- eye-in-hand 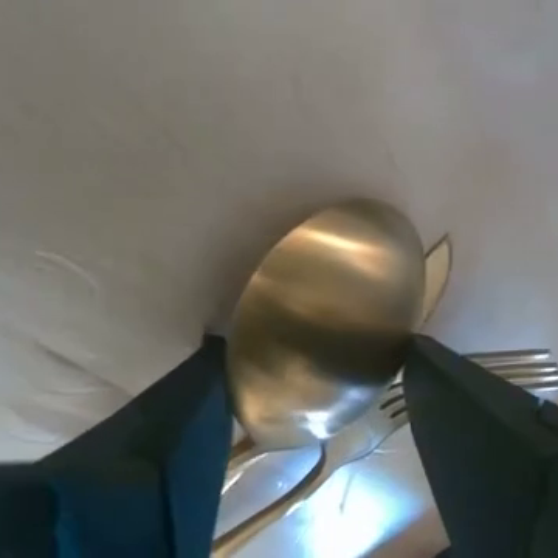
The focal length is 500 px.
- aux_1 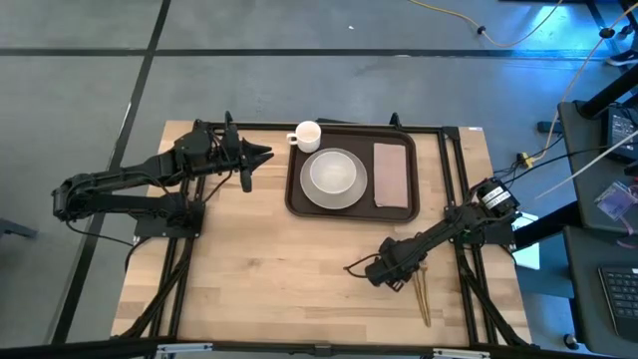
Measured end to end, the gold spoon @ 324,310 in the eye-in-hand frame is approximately 5.6 cm.
